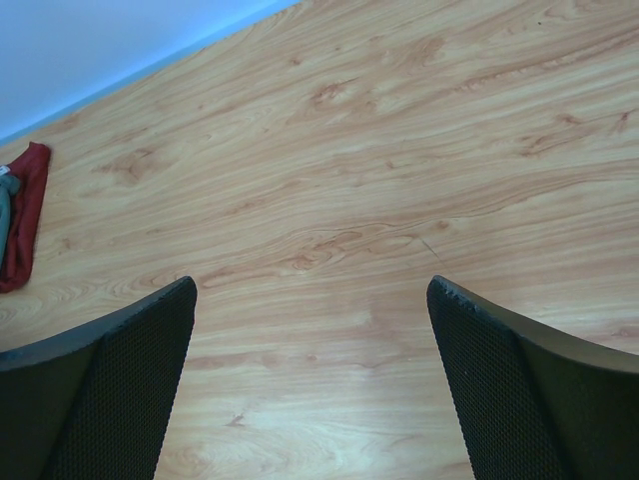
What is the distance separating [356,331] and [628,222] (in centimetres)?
24.2

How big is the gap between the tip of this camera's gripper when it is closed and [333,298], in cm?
24.7

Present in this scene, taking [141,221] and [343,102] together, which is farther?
[141,221]

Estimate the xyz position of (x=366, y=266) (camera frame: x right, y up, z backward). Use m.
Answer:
(0.051, -0.028, -0.385)

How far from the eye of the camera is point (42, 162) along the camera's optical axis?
2.144ft

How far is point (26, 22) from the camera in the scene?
52.3cm

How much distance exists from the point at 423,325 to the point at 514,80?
245 millimetres

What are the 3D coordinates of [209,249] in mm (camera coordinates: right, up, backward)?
(-130, -14, -473)

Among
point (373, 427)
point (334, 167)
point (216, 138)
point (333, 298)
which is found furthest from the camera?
point (216, 138)

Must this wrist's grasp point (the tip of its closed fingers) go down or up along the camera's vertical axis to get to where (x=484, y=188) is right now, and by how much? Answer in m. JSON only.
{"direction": "up", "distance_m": 0.066}

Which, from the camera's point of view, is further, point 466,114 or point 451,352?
point 466,114

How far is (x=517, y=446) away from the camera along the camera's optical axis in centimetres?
8.7

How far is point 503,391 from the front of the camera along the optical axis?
0.308ft

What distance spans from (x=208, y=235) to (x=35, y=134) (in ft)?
1.582

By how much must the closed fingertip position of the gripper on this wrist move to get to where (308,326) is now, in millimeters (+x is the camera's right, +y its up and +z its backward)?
(-6, -70, -248)

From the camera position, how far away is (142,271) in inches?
20.22

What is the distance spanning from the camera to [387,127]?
1.337ft

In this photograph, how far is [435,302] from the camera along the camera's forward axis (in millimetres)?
147

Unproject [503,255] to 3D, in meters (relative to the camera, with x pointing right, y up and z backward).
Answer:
(0.164, -0.015, -0.335)

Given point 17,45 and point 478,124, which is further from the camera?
point 17,45

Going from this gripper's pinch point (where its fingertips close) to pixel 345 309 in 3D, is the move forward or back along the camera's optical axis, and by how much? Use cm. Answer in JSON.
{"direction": "forward", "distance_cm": 23.5}

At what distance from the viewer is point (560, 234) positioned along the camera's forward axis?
0.320 meters

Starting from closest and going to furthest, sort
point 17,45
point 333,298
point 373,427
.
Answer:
point 373,427
point 333,298
point 17,45

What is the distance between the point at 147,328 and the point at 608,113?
38.8cm

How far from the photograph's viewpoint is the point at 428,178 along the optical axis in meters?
0.377

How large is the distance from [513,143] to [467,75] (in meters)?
0.087

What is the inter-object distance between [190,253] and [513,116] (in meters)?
0.388
